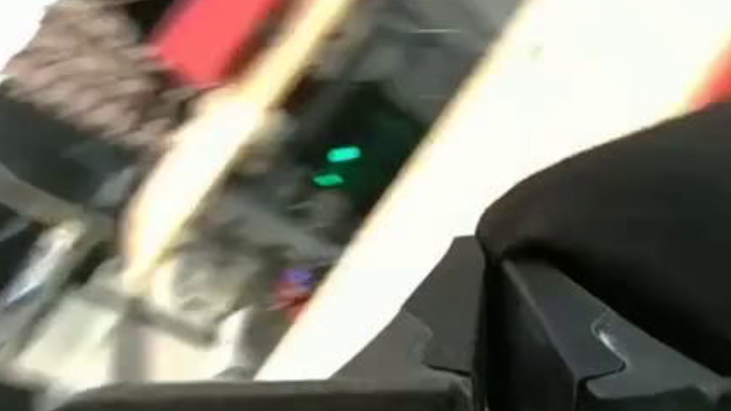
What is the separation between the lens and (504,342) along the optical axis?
8.9 centimetres

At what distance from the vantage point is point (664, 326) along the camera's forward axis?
0.294ft

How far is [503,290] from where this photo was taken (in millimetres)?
88

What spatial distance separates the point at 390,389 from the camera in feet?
0.119

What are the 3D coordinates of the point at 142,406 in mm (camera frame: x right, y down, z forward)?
(-14, 13, 38)

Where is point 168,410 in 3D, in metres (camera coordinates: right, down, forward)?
(-0.012, 0.013, 0.038)

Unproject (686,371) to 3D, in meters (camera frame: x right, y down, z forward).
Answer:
(0.034, 0.018, 0.056)

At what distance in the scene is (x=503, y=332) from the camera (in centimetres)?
9.0

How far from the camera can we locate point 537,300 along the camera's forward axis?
76 mm

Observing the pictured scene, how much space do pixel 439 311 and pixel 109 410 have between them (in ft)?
0.146

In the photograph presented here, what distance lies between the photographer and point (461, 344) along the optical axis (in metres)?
0.066

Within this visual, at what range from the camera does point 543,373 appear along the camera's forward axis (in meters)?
0.070

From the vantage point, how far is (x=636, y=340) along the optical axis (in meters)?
0.064
